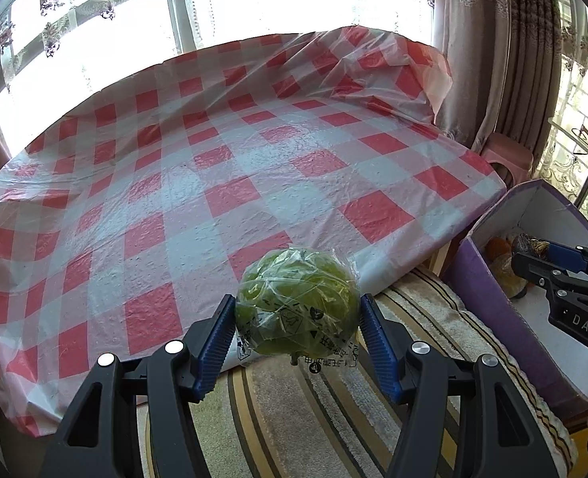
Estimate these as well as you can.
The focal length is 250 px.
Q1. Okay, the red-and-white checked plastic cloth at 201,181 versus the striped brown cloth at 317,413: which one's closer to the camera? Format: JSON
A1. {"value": "striped brown cloth"}

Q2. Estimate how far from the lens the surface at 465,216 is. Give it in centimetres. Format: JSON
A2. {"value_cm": 21.7}

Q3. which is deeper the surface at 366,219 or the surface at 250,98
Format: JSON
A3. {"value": "surface at 250,98"}

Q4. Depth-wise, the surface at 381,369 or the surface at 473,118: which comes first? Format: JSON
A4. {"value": "surface at 381,369"}

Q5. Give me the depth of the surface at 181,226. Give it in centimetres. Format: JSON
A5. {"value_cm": 24.9}

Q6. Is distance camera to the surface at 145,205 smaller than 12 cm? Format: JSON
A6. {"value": false}

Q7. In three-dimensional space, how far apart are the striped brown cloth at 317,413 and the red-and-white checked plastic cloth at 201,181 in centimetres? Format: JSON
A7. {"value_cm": 29.0}

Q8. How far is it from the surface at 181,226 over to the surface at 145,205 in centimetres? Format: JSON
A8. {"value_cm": 9.3}

